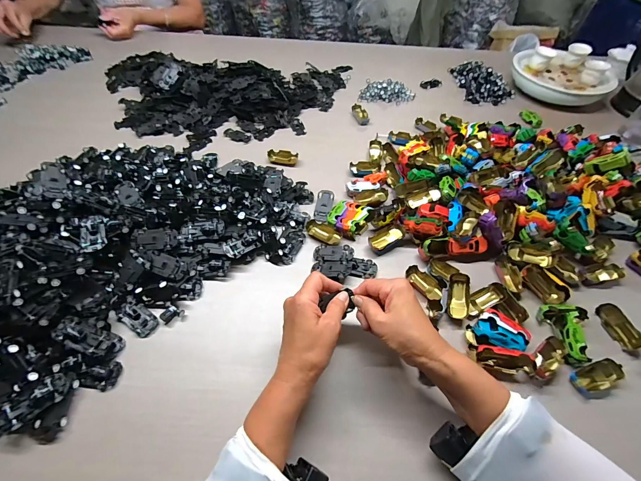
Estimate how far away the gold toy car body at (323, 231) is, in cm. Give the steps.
Edges: (306, 224), (340, 241)
Actual size ~ 6.7 cm
Size in the image = sqrt((340 - 306)**2 + (241 - 224)**2) = 38 px
Focal length ~ 300 px
Distance = focal length * actual size / size in the image = 300 * 6.7 / 38 = 52.9 cm
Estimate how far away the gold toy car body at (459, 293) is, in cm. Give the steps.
Edges: (460, 272), (456, 319)
Actual size ~ 7.0 cm
Size in the image = sqrt((460 - 456)**2 + (319 - 272)**2) = 47 px
Distance = focal length * actual size / size in the image = 300 * 7.0 / 47 = 44.7 cm
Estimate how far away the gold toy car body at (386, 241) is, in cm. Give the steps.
Edges: (370, 248), (404, 230)
Actual size ~ 6.5 cm
Size in the image = sqrt((404 - 370)**2 + (248 - 230)**2) = 38 px
Distance = focal length * actual size / size in the image = 300 * 6.5 / 38 = 51.3 cm
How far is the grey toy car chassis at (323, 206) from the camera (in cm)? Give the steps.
Edges: (327, 190), (320, 222)
Actual size ~ 6.1 cm
Size in the image = sqrt((327 - 320)**2 + (222 - 190)**2) = 33 px
Distance = focal length * actual size / size in the image = 300 * 6.1 / 33 = 55.5 cm
